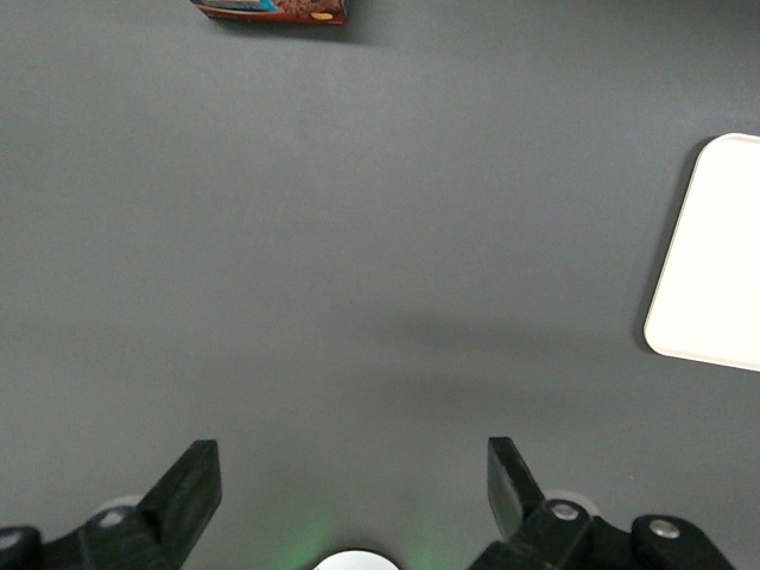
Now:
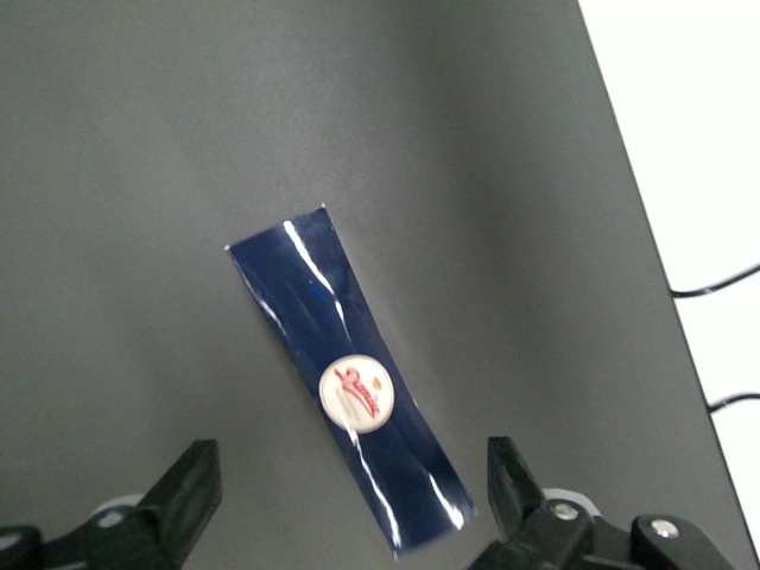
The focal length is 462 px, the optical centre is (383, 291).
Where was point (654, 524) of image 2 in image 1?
on the gripper
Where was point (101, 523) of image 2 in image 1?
on the gripper
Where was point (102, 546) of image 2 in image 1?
on the gripper
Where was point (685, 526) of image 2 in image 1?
on the gripper
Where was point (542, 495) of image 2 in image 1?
on the gripper
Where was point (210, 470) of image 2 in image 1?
on the gripper
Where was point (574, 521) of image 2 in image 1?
on the gripper
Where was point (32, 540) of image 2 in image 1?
on the gripper
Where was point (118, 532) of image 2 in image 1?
on the gripper
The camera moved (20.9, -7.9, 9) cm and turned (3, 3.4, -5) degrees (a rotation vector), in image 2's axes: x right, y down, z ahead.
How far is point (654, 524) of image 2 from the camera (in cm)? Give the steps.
Match in image 1: it moves with the camera, so can't triangulate
Depth by eye ≈ 9.5 cm
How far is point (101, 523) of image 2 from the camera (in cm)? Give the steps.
Match in image 1: it moves with the camera, so can't triangulate
Depth by eye ≈ 10.3 cm
